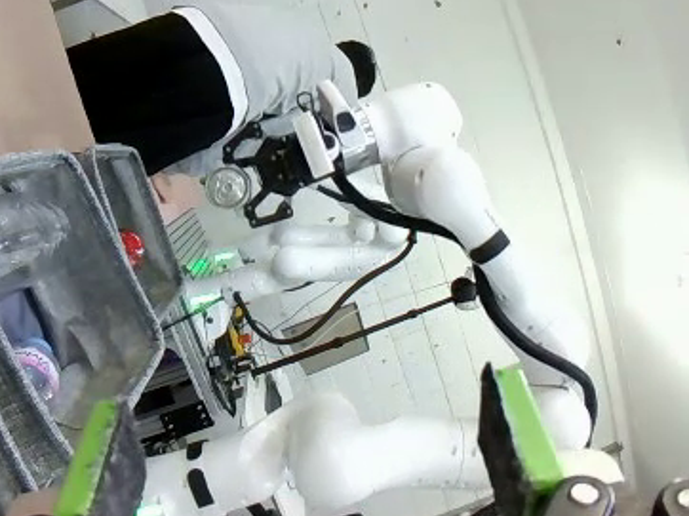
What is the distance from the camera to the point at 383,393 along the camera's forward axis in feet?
13.134

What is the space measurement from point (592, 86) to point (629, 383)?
1.915 meters

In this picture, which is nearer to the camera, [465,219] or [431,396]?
[465,219]

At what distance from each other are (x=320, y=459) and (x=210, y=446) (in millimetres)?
170

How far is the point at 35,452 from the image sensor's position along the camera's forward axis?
15.29 inches

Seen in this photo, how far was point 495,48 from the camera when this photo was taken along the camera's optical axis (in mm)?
3981

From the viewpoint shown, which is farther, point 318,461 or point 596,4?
point 596,4

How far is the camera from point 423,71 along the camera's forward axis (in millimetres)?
3928

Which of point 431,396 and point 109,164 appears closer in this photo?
point 109,164

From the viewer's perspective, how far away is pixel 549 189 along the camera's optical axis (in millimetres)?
4158

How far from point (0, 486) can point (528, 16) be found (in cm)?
407.3

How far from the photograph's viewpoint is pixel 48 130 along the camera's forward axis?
33.46 inches

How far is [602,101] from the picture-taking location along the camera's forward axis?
349.4cm

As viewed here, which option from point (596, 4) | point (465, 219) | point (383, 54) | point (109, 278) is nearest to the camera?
point (109, 278)

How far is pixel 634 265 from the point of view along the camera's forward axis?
146.93 inches

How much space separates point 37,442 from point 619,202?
3752 millimetres

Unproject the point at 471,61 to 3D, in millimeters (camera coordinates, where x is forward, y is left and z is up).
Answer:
(3966, -768, 1158)

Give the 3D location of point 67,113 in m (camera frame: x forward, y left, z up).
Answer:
(0.957, 0.411, 0.215)

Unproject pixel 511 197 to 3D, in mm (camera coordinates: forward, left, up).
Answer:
(4123, -1019, 363)

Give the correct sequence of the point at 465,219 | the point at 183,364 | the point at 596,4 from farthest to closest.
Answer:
the point at 596,4, the point at 183,364, the point at 465,219

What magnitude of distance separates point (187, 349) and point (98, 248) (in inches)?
58.27

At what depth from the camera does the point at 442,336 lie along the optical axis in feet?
13.192

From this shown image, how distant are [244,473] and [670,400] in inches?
140.14
